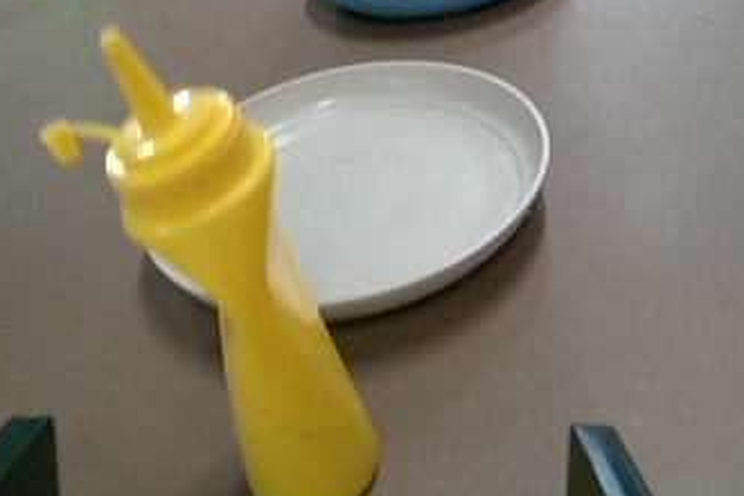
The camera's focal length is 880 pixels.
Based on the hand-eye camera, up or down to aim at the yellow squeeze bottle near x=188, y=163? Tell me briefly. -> Looks like up.
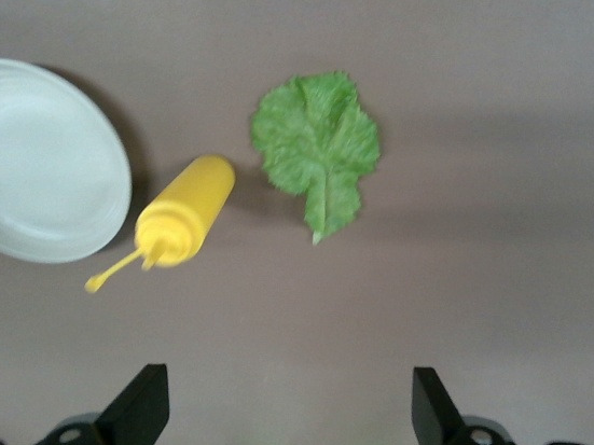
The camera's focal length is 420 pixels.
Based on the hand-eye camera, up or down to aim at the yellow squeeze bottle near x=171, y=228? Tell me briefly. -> Looks like up.
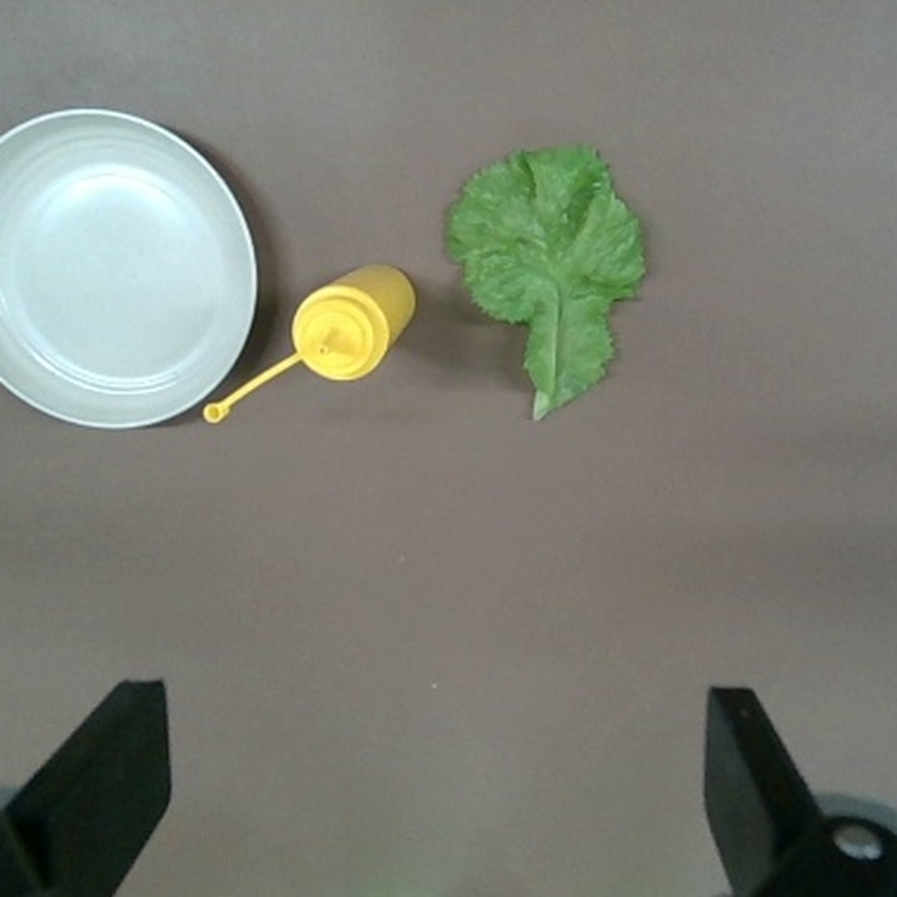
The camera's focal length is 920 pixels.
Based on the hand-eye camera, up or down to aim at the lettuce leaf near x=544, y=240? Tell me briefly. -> Looks like up.
